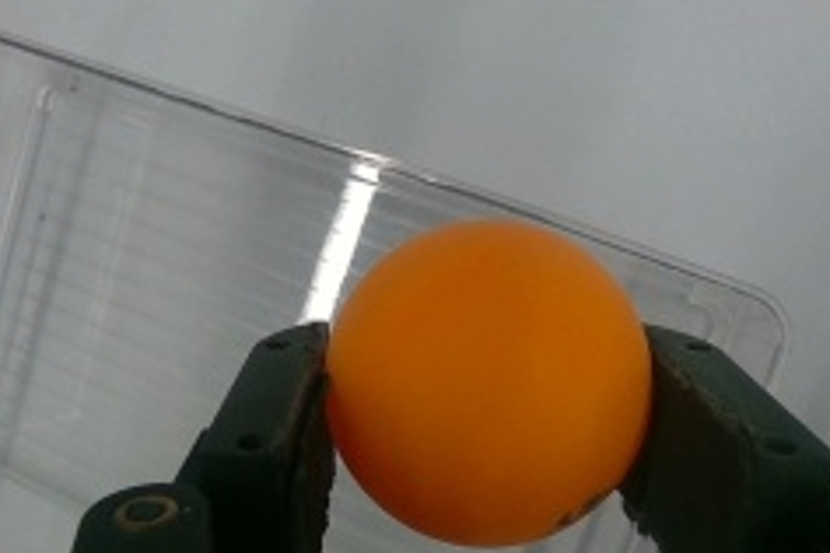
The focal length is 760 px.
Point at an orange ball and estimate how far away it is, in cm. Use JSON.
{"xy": [488, 358], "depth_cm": 7.5}
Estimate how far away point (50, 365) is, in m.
0.294
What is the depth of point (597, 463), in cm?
7.7
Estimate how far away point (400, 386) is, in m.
0.077
